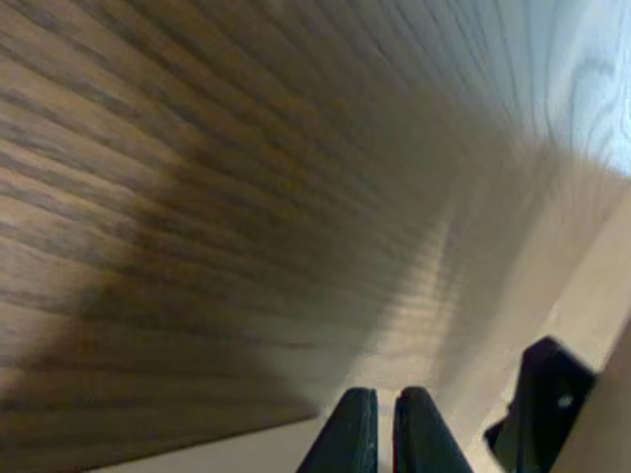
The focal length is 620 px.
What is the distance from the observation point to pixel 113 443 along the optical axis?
16.9cm

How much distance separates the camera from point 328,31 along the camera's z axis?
14.4cm

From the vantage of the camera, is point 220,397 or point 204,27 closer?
point 204,27

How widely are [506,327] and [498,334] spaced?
0.023 metres

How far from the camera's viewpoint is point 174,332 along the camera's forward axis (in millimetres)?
163

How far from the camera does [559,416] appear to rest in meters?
0.249

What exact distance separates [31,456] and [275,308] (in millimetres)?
79

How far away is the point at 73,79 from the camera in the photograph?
10.1 cm

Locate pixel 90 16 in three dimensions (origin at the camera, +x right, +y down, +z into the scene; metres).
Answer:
(-0.034, -0.034, 0.097)

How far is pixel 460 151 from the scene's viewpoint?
0.841 ft

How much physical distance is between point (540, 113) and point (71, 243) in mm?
271

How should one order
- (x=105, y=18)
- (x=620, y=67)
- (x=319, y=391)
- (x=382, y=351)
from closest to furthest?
(x=105, y=18)
(x=319, y=391)
(x=382, y=351)
(x=620, y=67)

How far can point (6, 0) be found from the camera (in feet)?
0.283

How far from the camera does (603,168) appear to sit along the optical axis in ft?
2.019

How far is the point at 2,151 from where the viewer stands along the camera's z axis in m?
0.099

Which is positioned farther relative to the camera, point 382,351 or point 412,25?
point 382,351

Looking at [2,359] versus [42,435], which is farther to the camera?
[42,435]

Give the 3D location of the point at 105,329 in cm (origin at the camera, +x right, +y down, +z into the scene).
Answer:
(-4.5, 2.0, 14.1)

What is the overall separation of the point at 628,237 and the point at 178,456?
85.5cm

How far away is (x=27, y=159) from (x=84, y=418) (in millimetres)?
74

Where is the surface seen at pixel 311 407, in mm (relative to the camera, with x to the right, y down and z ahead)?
(-1, 75, 282)

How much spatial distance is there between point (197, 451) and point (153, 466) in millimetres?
23

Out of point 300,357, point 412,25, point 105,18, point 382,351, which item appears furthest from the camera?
point 382,351
